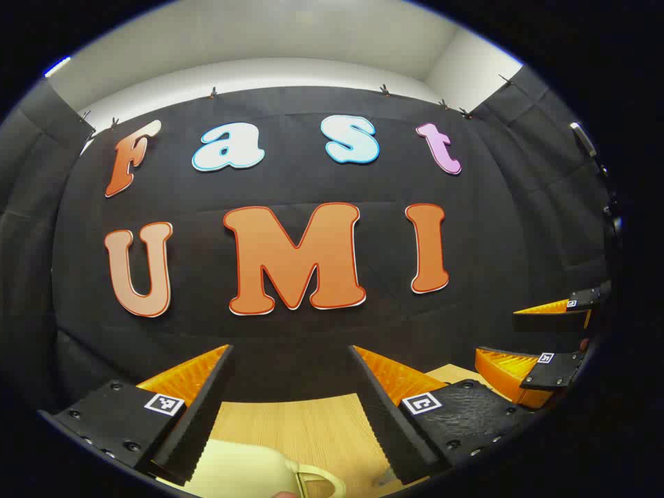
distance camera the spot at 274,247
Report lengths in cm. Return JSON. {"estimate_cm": 57.7}
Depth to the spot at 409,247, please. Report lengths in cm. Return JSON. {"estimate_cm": 67.9}
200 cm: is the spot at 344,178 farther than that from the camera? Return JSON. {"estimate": false}
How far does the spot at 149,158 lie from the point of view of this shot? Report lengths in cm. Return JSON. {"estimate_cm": 50.0}
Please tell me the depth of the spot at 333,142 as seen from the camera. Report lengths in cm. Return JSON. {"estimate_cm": 65.5}
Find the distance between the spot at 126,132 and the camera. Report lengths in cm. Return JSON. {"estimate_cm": 47.1}
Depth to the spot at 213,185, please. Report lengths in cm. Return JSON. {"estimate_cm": 55.1}
